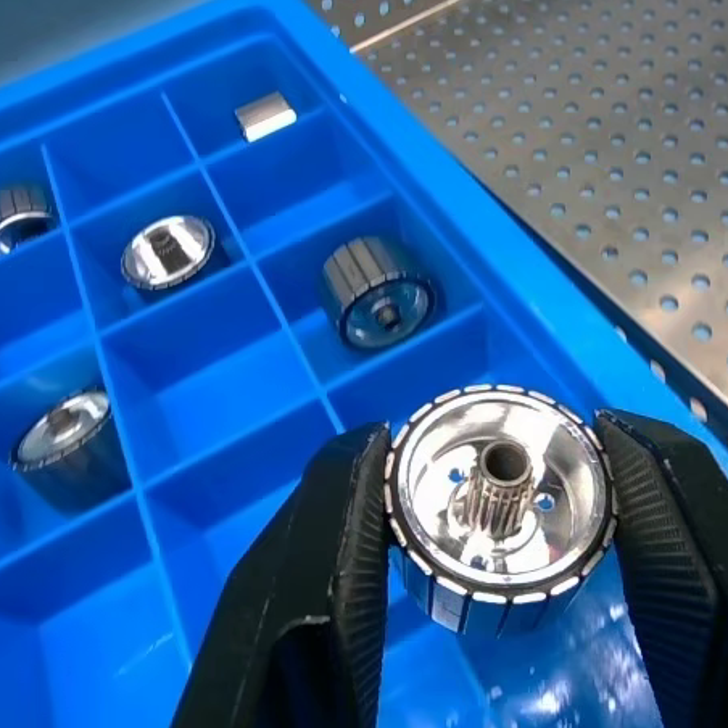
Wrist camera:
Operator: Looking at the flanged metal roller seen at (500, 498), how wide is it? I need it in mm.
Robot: 33 millimetres
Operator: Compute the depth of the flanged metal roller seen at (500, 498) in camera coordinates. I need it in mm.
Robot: 90 millimetres
